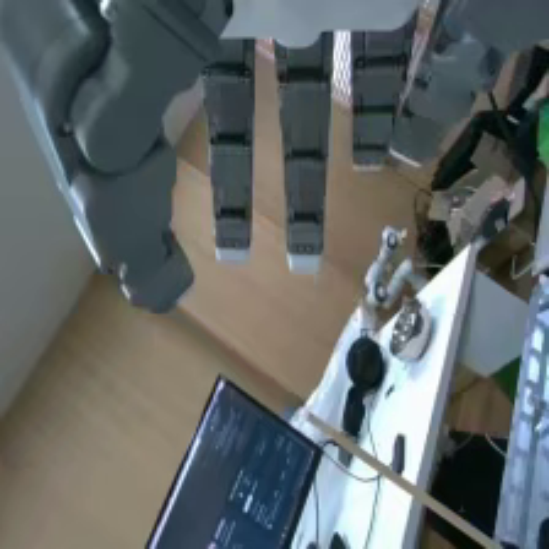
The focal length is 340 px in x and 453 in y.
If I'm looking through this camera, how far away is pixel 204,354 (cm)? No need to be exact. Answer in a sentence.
Measured from the camera, pixel 204,354 is 268 cm away.
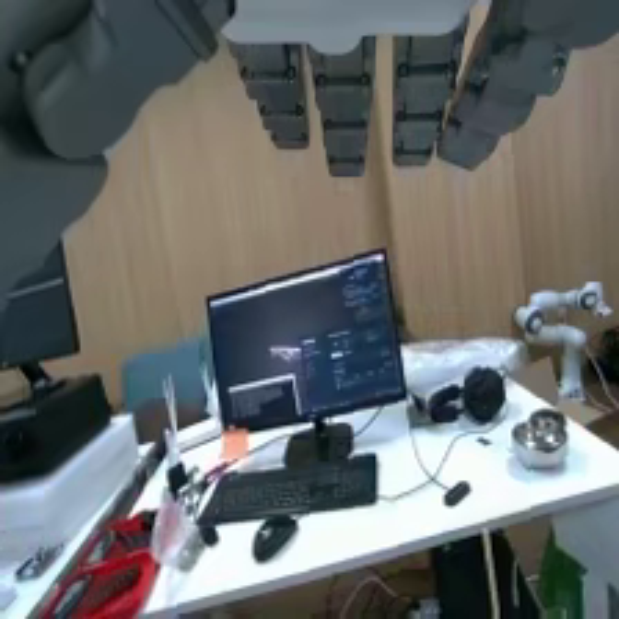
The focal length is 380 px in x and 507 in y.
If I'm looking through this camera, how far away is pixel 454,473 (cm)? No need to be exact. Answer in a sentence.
Measured from the camera, pixel 454,473 is 89 cm away.
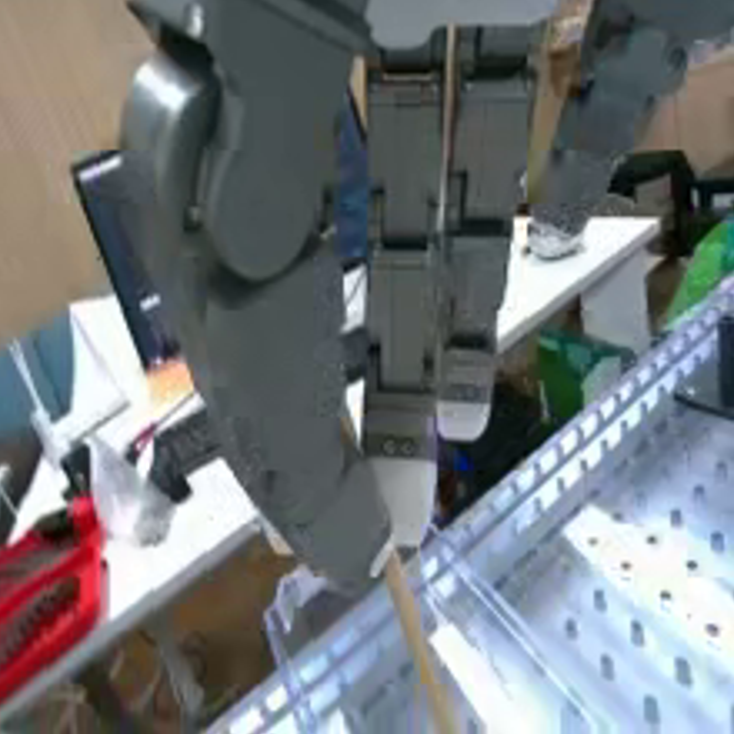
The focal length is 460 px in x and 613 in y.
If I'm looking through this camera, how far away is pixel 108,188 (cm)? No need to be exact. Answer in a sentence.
Measured from the camera, pixel 108,188 is 84 cm away.
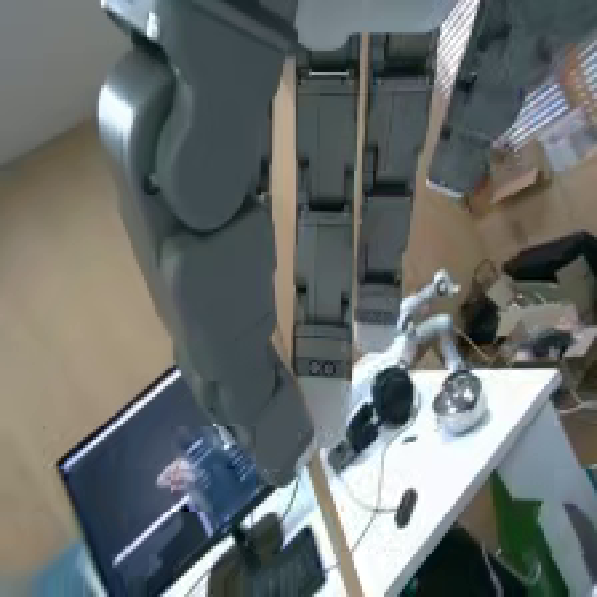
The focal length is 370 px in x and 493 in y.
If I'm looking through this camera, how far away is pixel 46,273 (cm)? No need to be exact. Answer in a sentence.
Measured from the camera, pixel 46,273 is 233 cm away.
